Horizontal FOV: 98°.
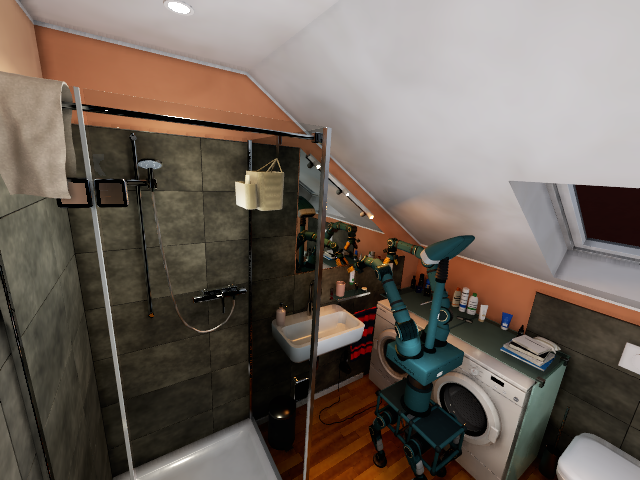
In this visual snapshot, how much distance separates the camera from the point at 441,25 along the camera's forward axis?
0.750 meters

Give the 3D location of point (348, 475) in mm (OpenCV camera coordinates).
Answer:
(192, 1590, 1864)

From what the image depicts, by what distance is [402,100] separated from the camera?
1089 mm

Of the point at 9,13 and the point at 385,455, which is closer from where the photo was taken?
the point at 9,13

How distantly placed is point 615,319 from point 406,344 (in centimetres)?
127.7

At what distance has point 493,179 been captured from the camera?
1.229 metres

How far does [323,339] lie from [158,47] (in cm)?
182.0

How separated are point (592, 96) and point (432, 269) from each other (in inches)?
51.05

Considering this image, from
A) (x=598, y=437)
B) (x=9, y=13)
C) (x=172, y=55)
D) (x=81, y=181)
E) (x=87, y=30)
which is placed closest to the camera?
(x=81, y=181)

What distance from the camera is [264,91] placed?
63.91 inches

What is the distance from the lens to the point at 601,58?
0.626 metres

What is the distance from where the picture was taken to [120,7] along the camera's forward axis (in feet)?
3.155

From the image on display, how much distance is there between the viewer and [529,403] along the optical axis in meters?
1.590

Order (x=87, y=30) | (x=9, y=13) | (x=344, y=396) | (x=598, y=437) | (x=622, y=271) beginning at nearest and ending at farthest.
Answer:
(x=9, y=13)
(x=87, y=30)
(x=622, y=271)
(x=598, y=437)
(x=344, y=396)

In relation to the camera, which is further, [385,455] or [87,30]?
[385,455]

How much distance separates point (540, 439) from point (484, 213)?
1778mm

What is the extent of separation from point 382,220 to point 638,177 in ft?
5.343

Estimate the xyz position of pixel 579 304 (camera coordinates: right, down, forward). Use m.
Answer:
(1.689, 0.420, 1.797)

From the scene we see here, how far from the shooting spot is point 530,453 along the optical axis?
192.0 cm

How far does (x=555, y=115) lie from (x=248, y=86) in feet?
4.689

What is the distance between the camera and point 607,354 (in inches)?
66.85

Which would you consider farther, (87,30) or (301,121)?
(301,121)

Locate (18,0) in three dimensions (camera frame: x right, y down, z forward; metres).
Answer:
(-1.041, -0.827, 0.953)
